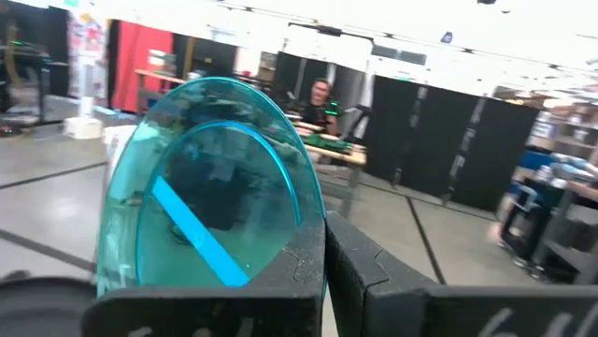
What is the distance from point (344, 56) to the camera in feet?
16.576

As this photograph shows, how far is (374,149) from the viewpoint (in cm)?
516.4

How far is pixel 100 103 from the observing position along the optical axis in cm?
523.4

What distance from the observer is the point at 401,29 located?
4959 mm

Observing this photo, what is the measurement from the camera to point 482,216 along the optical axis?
15.670ft

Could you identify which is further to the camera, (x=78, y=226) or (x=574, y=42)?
(x=574, y=42)

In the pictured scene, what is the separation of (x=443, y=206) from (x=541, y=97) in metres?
2.286

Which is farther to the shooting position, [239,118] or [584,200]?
[584,200]

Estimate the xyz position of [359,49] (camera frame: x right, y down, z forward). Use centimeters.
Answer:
(104.7, -200.7, 499.0)

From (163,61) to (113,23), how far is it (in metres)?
1.104

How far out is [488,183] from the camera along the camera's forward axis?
188.73 inches

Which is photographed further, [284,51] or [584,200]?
[284,51]

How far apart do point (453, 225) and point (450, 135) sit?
1.530m

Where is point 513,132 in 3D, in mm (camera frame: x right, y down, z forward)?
(3324, -583, 4578)

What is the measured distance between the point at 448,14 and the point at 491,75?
1.190 meters

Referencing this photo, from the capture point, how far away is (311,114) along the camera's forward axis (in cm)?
336.6

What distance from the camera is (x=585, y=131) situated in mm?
4304

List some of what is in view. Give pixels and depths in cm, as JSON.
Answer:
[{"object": "person", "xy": [321, 94], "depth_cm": 422.3}]
